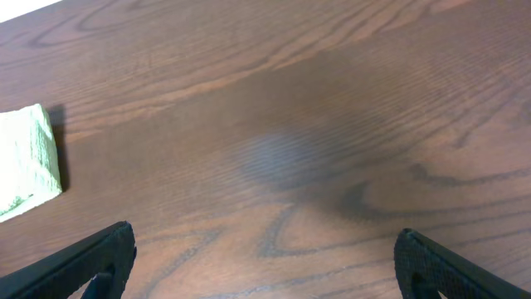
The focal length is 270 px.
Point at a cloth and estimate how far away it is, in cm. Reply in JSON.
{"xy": [30, 185], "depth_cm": 31.6}
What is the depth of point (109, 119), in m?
0.375
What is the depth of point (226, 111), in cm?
34.6
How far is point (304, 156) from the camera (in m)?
0.303
